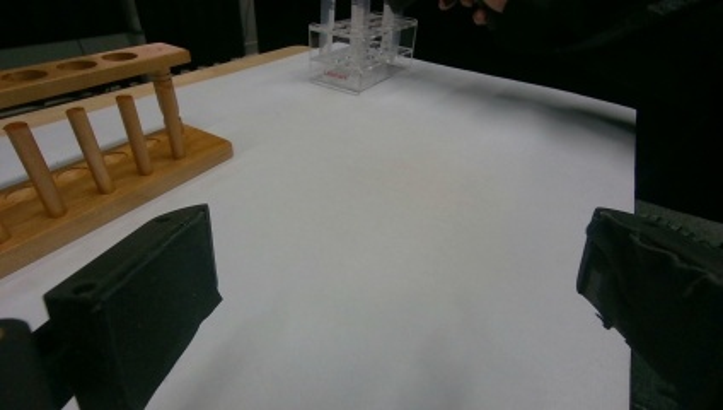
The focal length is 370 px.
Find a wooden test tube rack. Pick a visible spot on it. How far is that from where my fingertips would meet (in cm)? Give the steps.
Where the fingertips would meet: at (393, 230), depth ~ 11.4 cm
Wooden test tube rack: at (70, 199), depth ~ 24.2 cm
Forward = object depth - fingertip depth = 24.2 - 11.4 = 12.8 cm
Right of the fingertips ~ -20.2 cm
Down from the fingertips ~ -1.2 cm
Straight-line distance = sqrt(forward**2 + right**2 + down**2) = sqrt(12.8**2 + (-20.2)**2 + (-1.2)**2) = 23.9 cm
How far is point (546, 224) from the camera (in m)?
0.277
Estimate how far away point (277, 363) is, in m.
0.176
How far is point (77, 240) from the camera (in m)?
0.234
